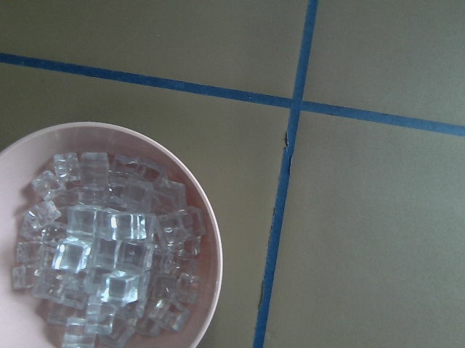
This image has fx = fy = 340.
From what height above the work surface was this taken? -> It's 33.8 cm up.
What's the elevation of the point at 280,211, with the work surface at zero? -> It's 0.0 cm up.
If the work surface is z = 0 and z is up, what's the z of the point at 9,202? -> Its height is 5.8 cm.
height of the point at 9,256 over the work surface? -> Its height is 4.6 cm.
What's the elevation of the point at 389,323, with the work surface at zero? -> Its height is 0.0 cm.
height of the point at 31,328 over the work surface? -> It's 5.4 cm up.
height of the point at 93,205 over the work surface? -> Its height is 4.9 cm.
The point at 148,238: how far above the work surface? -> Its height is 5.5 cm.
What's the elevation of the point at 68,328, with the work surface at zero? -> It's 5.0 cm up.
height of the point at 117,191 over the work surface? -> It's 4.9 cm up.
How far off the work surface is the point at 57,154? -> It's 5.8 cm up.
